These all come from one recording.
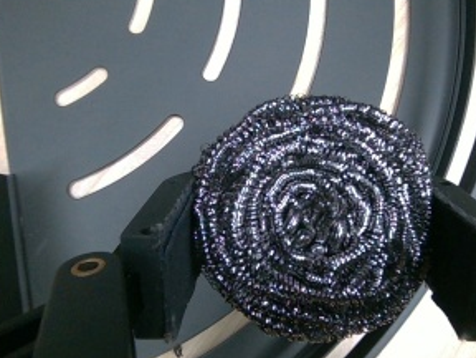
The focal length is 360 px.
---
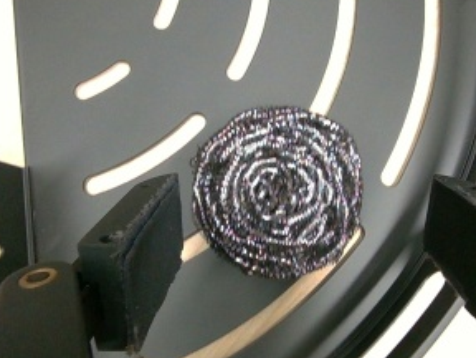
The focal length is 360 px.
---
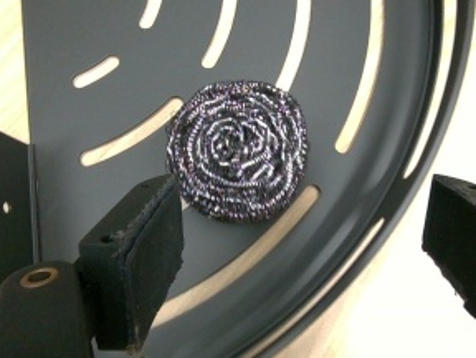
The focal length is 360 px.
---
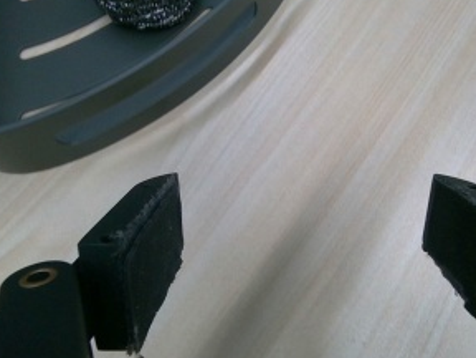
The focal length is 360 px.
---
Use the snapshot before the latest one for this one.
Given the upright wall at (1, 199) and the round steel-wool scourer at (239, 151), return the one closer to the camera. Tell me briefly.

The nearer one is the round steel-wool scourer.

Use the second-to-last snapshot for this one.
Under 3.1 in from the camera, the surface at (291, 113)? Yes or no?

no

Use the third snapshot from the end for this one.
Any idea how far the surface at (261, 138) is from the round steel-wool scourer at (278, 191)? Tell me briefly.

Straight line: 0.7 in.

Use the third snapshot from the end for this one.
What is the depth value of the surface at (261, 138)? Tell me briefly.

I'd say 4.5 in.

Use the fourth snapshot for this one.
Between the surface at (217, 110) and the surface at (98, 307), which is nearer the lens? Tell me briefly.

The surface at (98, 307) sits closer.

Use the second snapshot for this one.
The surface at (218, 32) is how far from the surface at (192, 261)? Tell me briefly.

4.0 in

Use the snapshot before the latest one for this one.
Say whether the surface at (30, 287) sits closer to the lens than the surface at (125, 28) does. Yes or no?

yes

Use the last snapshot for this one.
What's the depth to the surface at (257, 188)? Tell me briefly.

That's 6.8 in.

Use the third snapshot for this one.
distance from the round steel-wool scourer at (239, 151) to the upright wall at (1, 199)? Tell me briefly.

approx 4.0 in

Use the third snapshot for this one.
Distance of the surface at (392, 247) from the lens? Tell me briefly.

It's roughly 6.4 in from the lens.

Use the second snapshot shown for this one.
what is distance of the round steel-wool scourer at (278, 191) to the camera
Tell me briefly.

Roughly 4.3 in from the viewpoint.

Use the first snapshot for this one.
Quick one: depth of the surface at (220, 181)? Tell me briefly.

Depth: 3.3 in.

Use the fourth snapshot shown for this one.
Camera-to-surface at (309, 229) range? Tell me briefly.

Maybe 6.5 in.

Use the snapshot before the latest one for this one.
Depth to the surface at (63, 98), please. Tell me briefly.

Roughly 7.4 in.

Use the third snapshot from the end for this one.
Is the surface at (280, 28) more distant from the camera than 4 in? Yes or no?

yes

